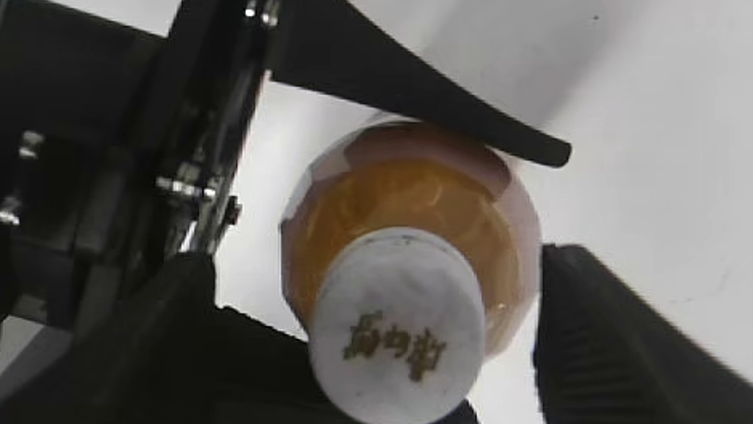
Tell me the sideways offset of the cap at 400,347 relative to the end effector. Measure in m. Format: JSON Count left as positive. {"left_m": -0.003}
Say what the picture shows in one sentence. The picture shows a close-up from above of a white-capped container with orange contents on a white surface, with the black fingers of a gripper around it.
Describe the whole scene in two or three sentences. A faceted, clear container with a white cap and amber-orange contents sits on a white surface, seen from above. The cap has gold-brown characters on its top. Black gripper parts surround the container, with dark mechanical hardware and metal screws on the left.
